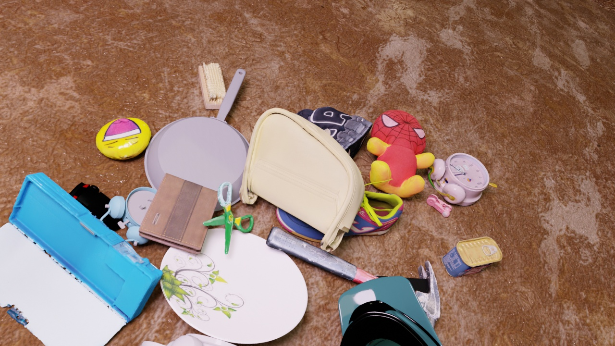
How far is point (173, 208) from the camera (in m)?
0.69
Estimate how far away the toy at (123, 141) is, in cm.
79.4
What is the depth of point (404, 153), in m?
0.90
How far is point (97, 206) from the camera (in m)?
0.69
